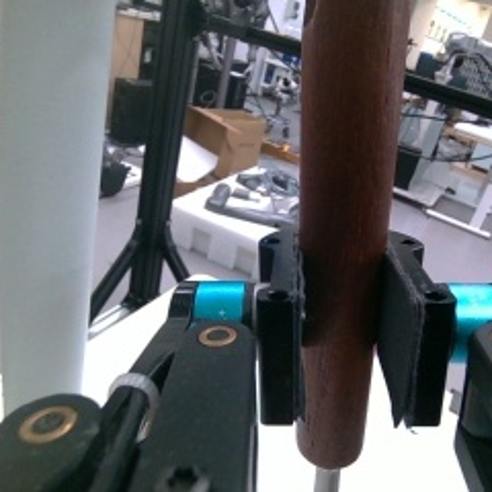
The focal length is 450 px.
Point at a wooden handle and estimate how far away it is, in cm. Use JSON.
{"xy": [355, 35], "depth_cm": 7.8}
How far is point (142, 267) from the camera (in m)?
1.499
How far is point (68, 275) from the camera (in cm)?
10.0
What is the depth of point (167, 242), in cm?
147.0
